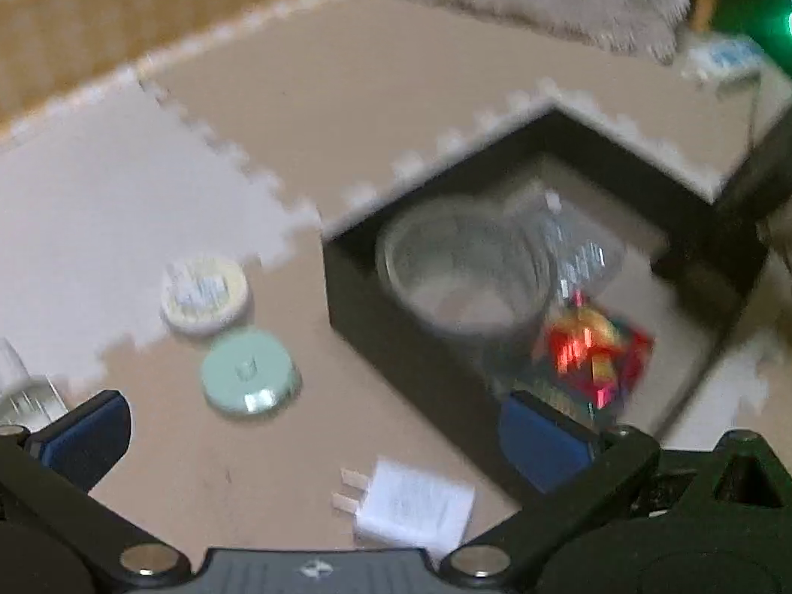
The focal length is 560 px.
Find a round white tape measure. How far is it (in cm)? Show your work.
Pixel: (205, 292)
Edge pixels: (161, 296), (249, 296)
Size in pixels = 249 − 161 = 88 px
Actual size ≈ 5.1 cm
Depth = focal length × actual size / size in pixels = 560 × 5.1 / 88 = 32.5 cm
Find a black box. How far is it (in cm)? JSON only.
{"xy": [636, 200], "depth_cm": 30.9}
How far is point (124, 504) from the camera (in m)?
0.247
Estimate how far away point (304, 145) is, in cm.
42.3
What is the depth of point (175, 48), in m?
0.532
